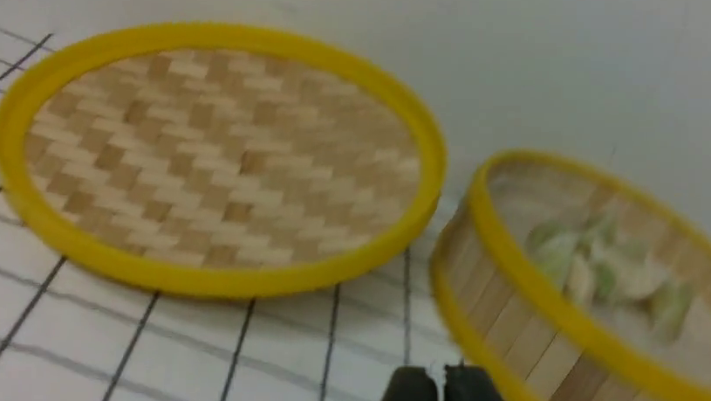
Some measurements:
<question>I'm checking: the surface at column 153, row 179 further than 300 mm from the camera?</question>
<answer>Yes</answer>
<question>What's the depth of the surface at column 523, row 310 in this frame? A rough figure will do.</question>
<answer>Around 444 mm</answer>
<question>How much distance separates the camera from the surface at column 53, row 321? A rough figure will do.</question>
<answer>Around 356 mm</answer>
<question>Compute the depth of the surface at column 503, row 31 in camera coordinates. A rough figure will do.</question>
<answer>Around 569 mm</answer>
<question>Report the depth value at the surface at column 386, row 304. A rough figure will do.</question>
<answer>Around 487 mm</answer>
